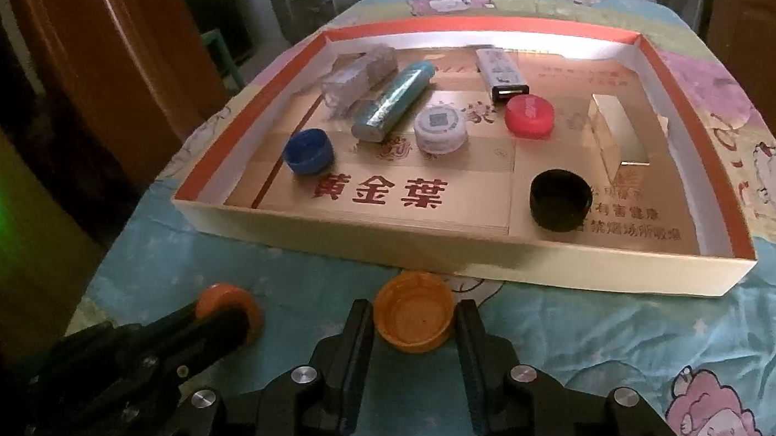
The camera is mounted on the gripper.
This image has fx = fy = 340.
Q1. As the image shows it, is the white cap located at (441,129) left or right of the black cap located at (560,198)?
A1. Left

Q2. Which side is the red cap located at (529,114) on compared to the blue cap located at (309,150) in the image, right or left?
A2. Right

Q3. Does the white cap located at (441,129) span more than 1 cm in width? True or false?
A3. True

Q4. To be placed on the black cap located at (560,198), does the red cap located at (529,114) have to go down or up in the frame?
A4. Down

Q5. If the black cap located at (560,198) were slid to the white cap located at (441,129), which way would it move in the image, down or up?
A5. Up

